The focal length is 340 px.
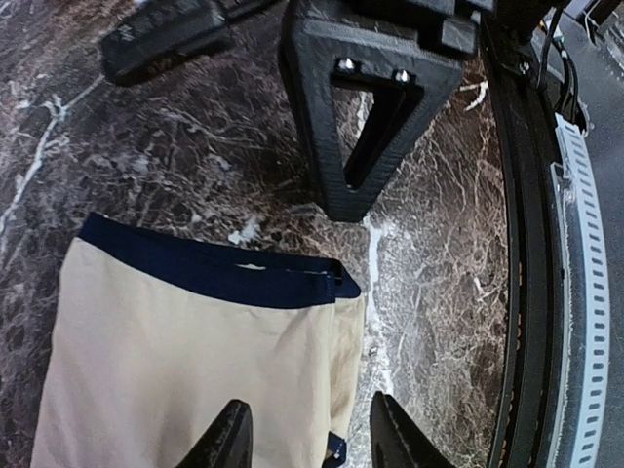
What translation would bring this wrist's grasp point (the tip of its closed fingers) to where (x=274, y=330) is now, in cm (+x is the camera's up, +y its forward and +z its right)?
(0.9, 6.2, -1.6)

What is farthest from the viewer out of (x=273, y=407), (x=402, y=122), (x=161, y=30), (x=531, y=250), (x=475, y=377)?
(x=531, y=250)

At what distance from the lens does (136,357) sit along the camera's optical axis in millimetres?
144

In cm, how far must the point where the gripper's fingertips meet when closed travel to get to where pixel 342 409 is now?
6.5

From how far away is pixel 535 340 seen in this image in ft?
0.594

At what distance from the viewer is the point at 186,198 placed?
7.12 inches

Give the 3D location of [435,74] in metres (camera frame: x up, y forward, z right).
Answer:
(0.059, 0.107, 0.049)

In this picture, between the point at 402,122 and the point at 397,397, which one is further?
the point at 397,397

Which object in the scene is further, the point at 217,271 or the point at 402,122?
the point at 217,271

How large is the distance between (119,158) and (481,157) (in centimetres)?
24.9

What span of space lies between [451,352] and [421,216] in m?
0.084

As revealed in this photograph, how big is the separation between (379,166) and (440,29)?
59 mm

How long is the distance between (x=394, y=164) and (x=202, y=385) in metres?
0.135

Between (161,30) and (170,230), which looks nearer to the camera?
(161,30)

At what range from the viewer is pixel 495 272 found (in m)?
0.192

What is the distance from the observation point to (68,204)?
169 millimetres

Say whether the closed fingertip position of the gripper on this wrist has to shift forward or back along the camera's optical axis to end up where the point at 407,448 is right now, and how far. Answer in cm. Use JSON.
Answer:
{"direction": "back", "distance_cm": 3.1}

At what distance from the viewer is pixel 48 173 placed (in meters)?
0.173

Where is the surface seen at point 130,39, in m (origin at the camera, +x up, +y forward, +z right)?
(0.070, 0.095, -0.062)

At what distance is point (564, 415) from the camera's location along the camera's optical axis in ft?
0.526

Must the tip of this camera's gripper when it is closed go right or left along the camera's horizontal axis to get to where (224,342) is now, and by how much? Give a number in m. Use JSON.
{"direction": "left", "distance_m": 0.041}

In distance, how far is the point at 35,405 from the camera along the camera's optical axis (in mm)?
130

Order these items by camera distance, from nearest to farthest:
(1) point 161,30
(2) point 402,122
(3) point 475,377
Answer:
(1) point 161,30
(2) point 402,122
(3) point 475,377

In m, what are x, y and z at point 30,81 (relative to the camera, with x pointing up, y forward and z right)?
(0.129, 0.194, -0.228)

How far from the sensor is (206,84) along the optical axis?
208 millimetres

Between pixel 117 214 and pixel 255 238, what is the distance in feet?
0.271

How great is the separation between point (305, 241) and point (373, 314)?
5.4cm
